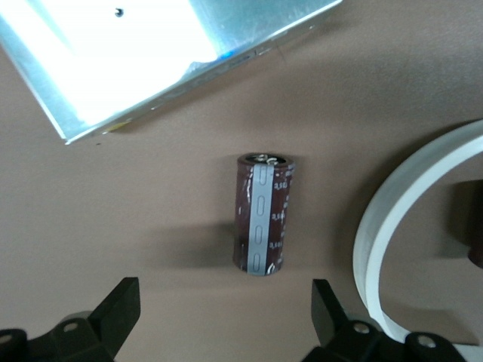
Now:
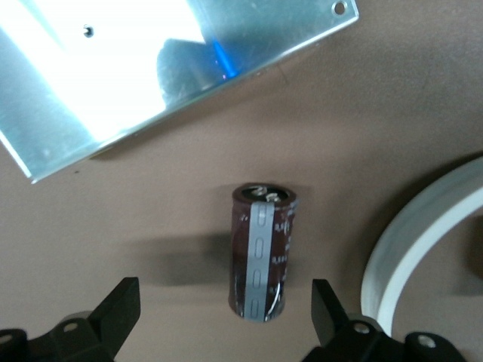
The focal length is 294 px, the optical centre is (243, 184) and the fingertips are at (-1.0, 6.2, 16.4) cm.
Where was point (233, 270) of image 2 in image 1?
[237, 228]
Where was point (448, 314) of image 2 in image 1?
[431, 275]
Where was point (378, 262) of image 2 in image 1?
[367, 225]
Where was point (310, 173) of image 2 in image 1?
[306, 143]
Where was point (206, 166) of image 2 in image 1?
[213, 138]
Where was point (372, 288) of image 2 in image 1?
[362, 249]
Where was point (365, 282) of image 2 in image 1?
[356, 245]
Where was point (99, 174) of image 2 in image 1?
[119, 146]
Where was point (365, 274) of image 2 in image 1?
[356, 238]
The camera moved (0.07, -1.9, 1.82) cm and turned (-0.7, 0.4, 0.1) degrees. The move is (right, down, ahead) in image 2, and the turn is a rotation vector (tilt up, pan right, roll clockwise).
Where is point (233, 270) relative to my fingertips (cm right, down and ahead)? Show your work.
Match in image 1: (237, 228)
Lens distortion: small
With the camera's turn undone = (237, 228) rotated by (0.7, -0.4, -0.1) degrees = (235, 224)
Shift in y = 224 − 270 = -46 px
Pixels from centre = 224 − 184 = 40 px
Depth = (focal length × move down − pixels from centre × move ahead) ÷ shift = (294 × (-1.9) − 40 × 1.82) ÷ (-46) = (-558.6 − 72.8) ÷ (-46) = -631.4 ÷ (-46) = 13.7 cm
Right of the camera = (x − centre x) × depth ÷ focal length = (233 − 243) × 13.7 ÷ 294 = -0.5 cm
Down from the camera = (y − centre y) × depth ÷ focal length = (270 − 184) × 13.7 ÷ 294 = 4.0 cm
From the fingertips = (right, down, depth) − fingertips = (-0.5, 4.0, 13.7) − (-1.0, 6.2, 16.4) = (0.5, -2.2, -2.7) cm
Between the fingers? no
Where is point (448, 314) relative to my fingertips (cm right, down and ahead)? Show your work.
Match in image 1: (431, 275)
Lens distortion: small
With the camera's turn undone = (431, 275) rotated by (0.7, -0.4, -0.1) degrees = (428, 270)
Shift in y = 270 − 314 = -44 px
Pixels from centre = 270 − 184 = 86 px
Depth = (focal length × move down − pixels from centre × move ahead) ÷ shift = (294 × (-1.9) − 86 × 1.82) ÷ (-44) = (-558.6 − 156.52) ÷ (-44) = -715.12 ÷ (-44) = 16.3 cm
Right of the camera ≈ 11.5 cm
Down from the camera ≈ 7.3 cm
From the fingertips = (right, down, depth) − fingertips = (11.5, 7.3, 16.3) − (-1.0, 6.2, 16.4) = (12.5, 1.1, -0.1) cm
Between the fingers? no
